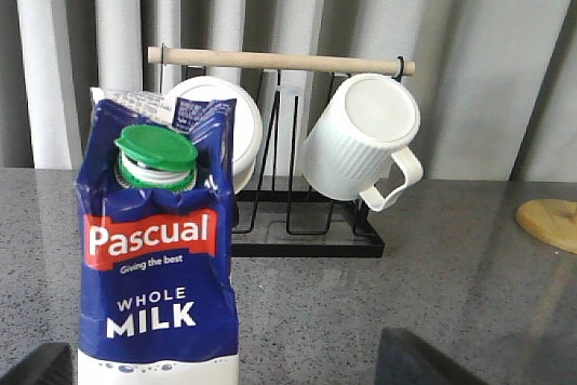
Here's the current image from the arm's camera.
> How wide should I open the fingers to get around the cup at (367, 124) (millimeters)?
96 mm
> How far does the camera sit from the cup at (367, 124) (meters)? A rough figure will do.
0.43 m
